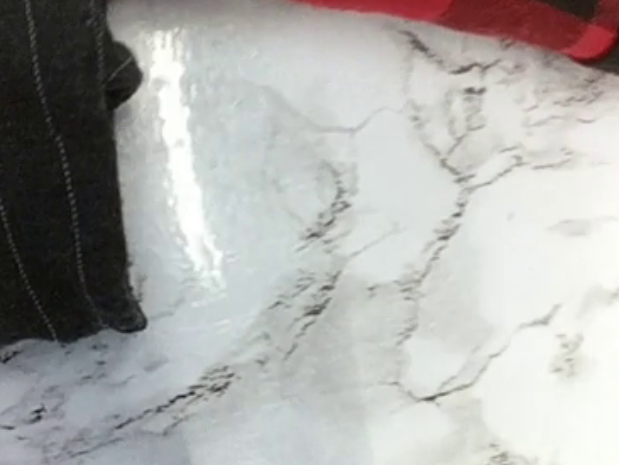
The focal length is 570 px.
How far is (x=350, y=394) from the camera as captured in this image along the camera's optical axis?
0.474 ft

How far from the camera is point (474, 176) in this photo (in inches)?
5.94

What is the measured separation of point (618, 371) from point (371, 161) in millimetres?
120

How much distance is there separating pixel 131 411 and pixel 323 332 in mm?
51

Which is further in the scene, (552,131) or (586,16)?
(552,131)

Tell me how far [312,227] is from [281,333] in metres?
0.027

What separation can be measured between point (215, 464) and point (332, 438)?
0.103ft

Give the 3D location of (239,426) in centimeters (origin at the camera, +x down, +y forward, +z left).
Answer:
(4.8, 13.6, 1.8)

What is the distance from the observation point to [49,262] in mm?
91

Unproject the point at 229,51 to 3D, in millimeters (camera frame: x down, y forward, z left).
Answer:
(-42, 128, 19)

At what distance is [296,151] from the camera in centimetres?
13.5

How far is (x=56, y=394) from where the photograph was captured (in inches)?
4.77

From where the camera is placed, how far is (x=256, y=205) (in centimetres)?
13.3

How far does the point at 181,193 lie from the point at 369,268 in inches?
1.97

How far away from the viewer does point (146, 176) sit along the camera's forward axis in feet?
0.408

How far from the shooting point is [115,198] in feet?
0.309

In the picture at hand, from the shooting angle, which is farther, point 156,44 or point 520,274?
point 520,274

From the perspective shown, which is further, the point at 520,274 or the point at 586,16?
the point at 520,274

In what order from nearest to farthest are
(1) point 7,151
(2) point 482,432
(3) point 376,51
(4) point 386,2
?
(1) point 7,151, (4) point 386,2, (3) point 376,51, (2) point 482,432

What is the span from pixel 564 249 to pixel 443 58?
0.070 meters

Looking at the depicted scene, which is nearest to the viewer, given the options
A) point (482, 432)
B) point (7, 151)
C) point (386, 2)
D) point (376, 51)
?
point (7, 151)

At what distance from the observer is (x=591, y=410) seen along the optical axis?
17.4cm

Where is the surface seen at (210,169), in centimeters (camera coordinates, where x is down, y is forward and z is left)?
(-1.4, 12.9, 2.3)
